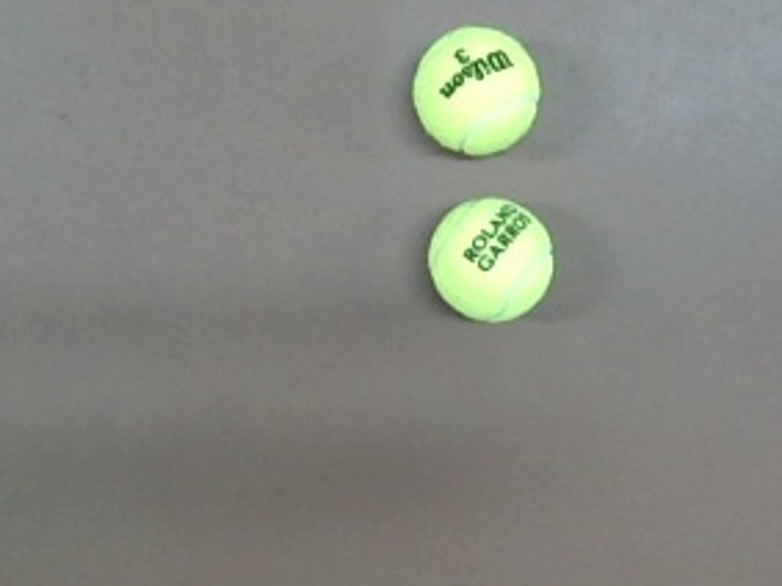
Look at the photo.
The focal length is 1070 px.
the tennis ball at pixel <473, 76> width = 6.6 cm
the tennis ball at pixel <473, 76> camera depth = 55.9 cm
